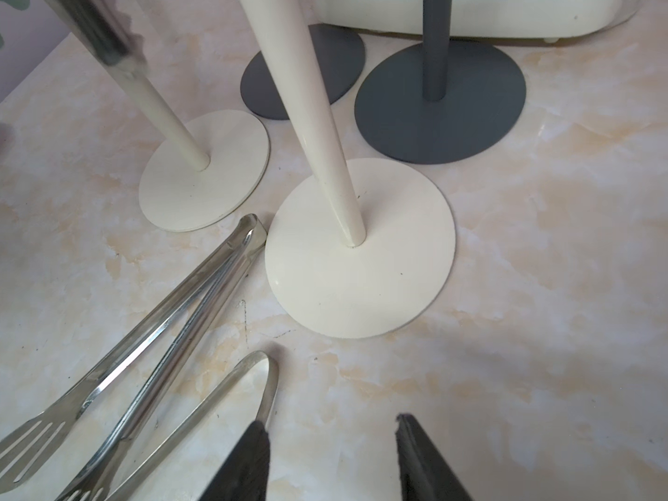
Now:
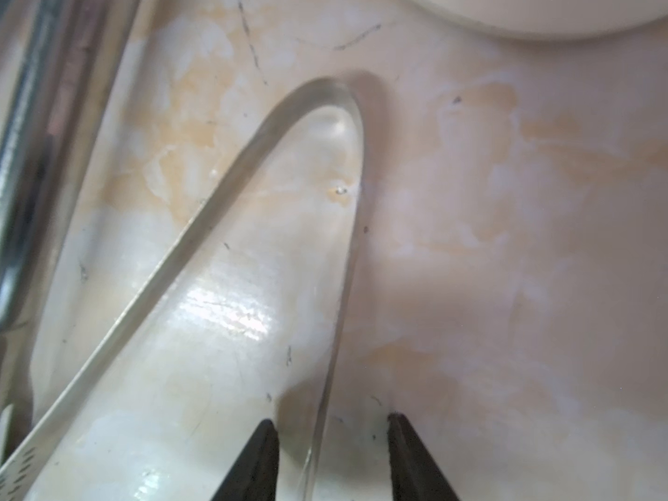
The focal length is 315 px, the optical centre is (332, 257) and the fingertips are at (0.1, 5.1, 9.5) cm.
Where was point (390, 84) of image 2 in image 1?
[292, 351]
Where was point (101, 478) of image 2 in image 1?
out of view
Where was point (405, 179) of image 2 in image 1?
[294, 390]
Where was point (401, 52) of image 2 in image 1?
[296, 340]
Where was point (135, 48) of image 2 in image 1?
[207, 334]
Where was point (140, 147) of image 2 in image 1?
[197, 369]
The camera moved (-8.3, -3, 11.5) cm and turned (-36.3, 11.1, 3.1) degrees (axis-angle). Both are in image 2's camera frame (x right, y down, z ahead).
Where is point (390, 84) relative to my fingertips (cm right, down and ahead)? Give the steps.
Same point in image 1: (292, 351)
Lens distortion: small
With the camera's turn undone = (292, 351) rotated by (36.3, -11.1, -3.1) degrees = (224, 147)
Shift in x = 224 - 390 = -166 px
Pixels from centre = 224 - 332 = -108 px
Depth = (focal length * move right - pixels from centre * move ahead) / shift = (315 * (-8.3) - (-108) * 11.5) / (-166) = (-2614.5 - (-1242)) / (-166) = -1372.5 / (-166) = 8.3 cm
Right of the camera: about 1.5 cm
Down from the camera: about -4.2 cm
Offset = (right, down, depth) - fingertips = (1.5, -4.2, 8.3) - (0.1, 5.1, 9.5) = (1.4, -9.3, -1.2) cm
Between the fingers? no
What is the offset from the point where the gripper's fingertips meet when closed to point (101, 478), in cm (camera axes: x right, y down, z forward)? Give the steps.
Same point in image 1: out of view, so can't triangulate
Depth by eye: about 10.8 cm
Right of the camera: about -7.9 cm
Down from the camera: about 7.1 cm
Offset = (right, down, depth) - fingertips = (-7.9, 7.1, 10.8) - (0.1, 5.1, 9.5) = (-8.0, 2.0, 1.3) cm
Between the fingers? no
